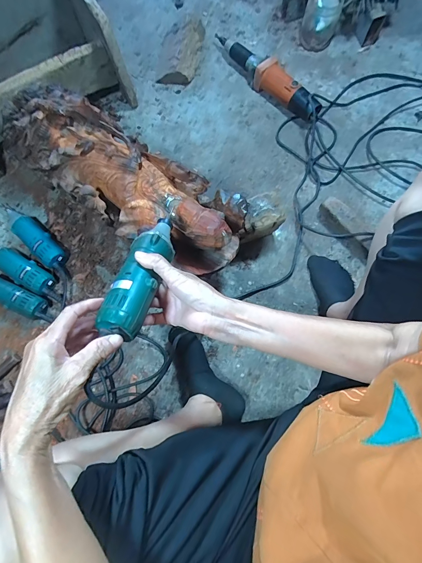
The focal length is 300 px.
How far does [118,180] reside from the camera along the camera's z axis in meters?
0.535

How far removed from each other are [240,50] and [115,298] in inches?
34.38

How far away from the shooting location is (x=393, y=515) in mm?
205

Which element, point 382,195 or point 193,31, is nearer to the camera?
point 382,195

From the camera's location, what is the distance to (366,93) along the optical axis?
860mm

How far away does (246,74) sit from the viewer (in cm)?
87.0

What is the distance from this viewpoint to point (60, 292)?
714 mm

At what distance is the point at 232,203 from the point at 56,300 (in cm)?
46.1

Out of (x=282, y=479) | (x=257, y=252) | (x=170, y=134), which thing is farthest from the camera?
(x=170, y=134)

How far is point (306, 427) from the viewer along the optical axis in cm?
34.5

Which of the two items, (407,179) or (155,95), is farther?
(155,95)

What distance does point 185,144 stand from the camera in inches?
32.41

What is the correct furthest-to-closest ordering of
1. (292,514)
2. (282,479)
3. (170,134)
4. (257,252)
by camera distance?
(170,134)
(257,252)
(282,479)
(292,514)

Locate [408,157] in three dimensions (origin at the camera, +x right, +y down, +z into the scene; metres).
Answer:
(0.510, -0.322, 0.787)

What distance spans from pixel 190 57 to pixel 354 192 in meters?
0.617

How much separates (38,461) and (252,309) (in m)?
0.256

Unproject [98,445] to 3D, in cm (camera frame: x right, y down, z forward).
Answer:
(-14.1, 20.6, 38.1)

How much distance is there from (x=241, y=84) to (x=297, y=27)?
26.3cm

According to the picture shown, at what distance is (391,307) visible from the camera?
1.215ft

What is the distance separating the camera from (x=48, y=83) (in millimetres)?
715

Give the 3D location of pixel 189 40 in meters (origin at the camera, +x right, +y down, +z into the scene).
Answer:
(-0.063, -0.705, 0.889)

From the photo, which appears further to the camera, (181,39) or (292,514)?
(181,39)

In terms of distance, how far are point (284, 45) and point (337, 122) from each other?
31.3 cm
